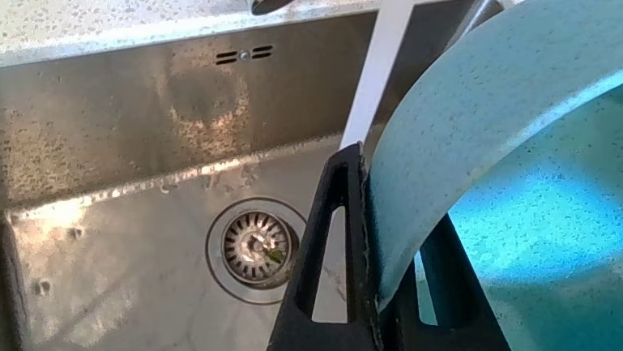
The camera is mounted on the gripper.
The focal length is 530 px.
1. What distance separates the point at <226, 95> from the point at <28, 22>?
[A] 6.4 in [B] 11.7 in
[A]
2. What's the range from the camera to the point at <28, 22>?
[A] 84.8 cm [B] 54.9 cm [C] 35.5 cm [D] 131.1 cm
[C]
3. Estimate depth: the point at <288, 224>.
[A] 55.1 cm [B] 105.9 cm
[A]
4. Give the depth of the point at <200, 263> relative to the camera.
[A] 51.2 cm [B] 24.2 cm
[A]
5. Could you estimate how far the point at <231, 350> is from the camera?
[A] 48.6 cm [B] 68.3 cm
[A]
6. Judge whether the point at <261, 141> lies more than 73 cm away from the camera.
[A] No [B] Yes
[A]
